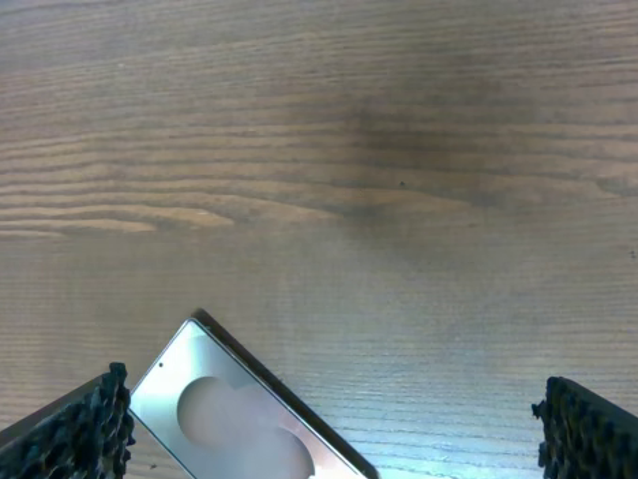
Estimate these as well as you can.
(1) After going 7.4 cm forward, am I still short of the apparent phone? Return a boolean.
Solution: true
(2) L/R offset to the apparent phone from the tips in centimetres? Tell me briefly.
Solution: 7.0 cm left, roughly.
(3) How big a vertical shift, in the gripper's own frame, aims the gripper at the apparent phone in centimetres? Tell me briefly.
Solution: About 15.5 cm down.
